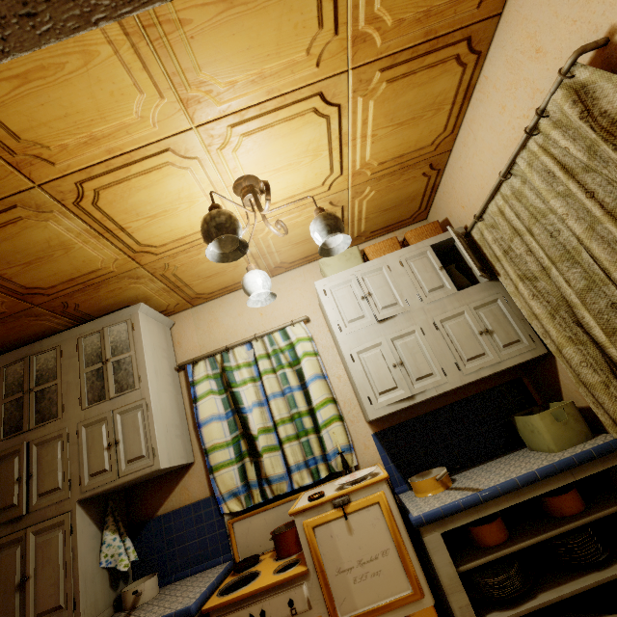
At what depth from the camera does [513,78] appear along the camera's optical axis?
5.40ft

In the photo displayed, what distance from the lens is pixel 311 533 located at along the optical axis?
68.4 inches

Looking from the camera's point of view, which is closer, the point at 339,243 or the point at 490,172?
the point at 339,243

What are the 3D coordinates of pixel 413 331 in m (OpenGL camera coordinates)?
(0.76, -0.16, -2.24)

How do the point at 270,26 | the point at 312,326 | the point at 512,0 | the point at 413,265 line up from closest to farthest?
the point at 270,26 < the point at 512,0 < the point at 413,265 < the point at 312,326

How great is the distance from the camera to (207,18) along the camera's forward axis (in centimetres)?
121

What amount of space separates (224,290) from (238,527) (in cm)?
197

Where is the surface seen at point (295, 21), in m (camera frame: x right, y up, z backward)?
(-0.06, 1.22, -1.31)

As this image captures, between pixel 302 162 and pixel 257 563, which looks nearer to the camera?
pixel 302 162

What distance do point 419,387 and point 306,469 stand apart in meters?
1.09

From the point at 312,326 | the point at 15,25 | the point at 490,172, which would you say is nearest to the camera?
the point at 15,25

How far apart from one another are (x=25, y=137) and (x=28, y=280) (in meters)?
1.11

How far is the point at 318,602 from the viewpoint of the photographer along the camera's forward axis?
1.64m

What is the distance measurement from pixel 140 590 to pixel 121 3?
295 centimetres

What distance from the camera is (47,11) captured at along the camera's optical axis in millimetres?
510

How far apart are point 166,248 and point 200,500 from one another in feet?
6.46

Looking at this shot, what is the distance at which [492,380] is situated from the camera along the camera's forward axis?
8.21 ft

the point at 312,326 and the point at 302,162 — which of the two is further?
the point at 312,326

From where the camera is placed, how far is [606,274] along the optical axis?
1.43 m

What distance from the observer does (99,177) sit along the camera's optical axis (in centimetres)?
162

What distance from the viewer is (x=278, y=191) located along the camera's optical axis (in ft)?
6.95

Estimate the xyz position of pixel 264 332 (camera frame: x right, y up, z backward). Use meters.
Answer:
(-0.39, -0.21, -2.77)

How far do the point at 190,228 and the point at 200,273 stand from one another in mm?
569
